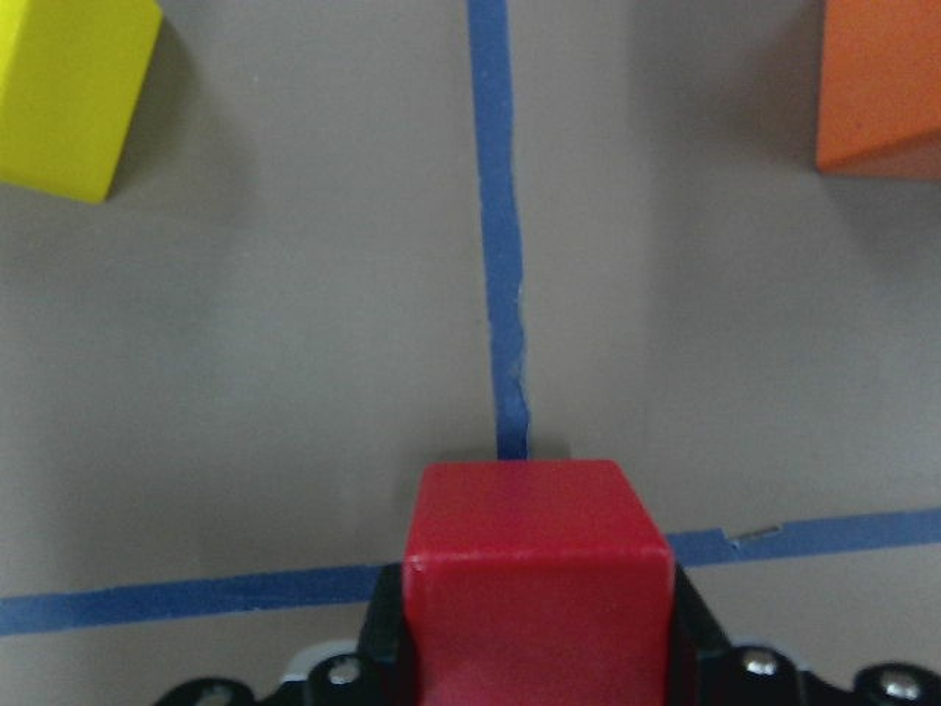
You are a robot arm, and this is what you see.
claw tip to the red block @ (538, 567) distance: 0.040 meters
